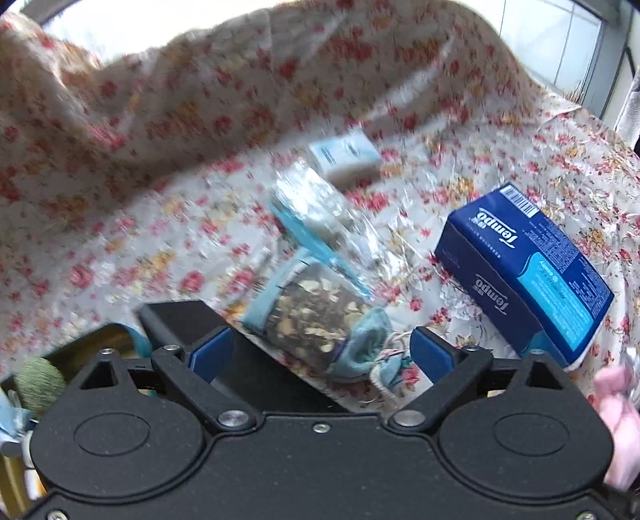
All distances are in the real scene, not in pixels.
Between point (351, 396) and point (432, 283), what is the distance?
121mm

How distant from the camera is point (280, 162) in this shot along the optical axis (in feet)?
1.183

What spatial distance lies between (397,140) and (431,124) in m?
0.066

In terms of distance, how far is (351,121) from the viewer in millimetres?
382

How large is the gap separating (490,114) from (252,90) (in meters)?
0.374

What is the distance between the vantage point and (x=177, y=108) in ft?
1.092

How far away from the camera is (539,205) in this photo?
11.67 inches

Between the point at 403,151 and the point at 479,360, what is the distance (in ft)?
1.097

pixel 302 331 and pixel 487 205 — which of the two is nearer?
pixel 302 331

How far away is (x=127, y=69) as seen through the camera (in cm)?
28.3

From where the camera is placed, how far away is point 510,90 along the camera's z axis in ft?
1.288

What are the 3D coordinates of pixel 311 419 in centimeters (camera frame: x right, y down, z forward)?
(-0.3, 3.6, 6.2)

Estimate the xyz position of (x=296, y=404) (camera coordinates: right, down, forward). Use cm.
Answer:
(-1.7, 8.8, 16.7)

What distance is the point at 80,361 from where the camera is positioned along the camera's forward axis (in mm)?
209

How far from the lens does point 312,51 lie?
325 millimetres

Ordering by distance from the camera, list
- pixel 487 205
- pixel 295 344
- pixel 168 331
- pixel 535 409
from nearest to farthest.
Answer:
pixel 535 409
pixel 168 331
pixel 295 344
pixel 487 205

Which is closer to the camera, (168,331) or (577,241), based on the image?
(168,331)

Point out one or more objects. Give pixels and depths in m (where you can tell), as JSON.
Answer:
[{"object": "green fuzzy ball", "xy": [40, 378]}, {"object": "clear plastic packet", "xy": [320, 212]}, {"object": "blue Tempo tissue box", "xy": [528, 276], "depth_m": 0.182}, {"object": "small white pack", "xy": [344, 158], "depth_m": 0.314}, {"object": "gold tin", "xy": [92, 340], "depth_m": 0.207}, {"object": "brown-and-blue drawstring pouch", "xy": [320, 320], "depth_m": 0.200}]
